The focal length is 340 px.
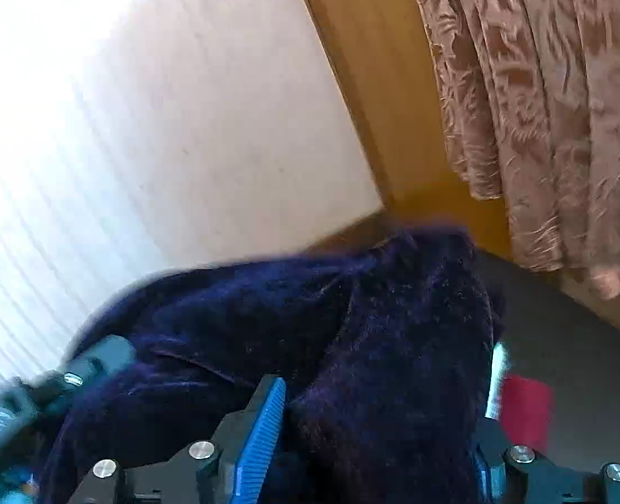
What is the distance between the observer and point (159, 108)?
138.1 centimetres

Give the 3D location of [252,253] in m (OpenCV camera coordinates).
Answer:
(-0.301, 0.004, 1.785)

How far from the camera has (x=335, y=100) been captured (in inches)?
65.59

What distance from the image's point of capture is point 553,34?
0.909 feet

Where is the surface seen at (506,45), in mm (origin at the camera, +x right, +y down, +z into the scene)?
(252, -295, 353)

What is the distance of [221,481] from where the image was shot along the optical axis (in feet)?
0.212

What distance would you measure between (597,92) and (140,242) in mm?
1721

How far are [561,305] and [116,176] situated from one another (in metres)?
1.674

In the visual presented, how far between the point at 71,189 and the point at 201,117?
0.704 meters

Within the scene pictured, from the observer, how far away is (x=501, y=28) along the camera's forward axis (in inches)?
13.41

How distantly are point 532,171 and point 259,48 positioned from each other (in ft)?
4.773

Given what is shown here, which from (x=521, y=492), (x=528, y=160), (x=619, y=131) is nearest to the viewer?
(x=521, y=492)

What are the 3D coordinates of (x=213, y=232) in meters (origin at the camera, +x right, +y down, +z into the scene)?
(-0.480, -0.104, 1.672)

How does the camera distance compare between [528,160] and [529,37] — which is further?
[528,160]

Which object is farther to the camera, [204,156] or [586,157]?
[204,156]

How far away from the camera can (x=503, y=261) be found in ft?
1.697

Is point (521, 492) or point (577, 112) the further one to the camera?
point (577, 112)

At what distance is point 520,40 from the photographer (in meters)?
0.326

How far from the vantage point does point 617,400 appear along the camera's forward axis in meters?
0.248

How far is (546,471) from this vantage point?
0.052 meters

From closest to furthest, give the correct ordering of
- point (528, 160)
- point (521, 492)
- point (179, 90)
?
point (521, 492) → point (528, 160) → point (179, 90)

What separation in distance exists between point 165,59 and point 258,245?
1065 millimetres

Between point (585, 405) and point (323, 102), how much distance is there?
1.690m
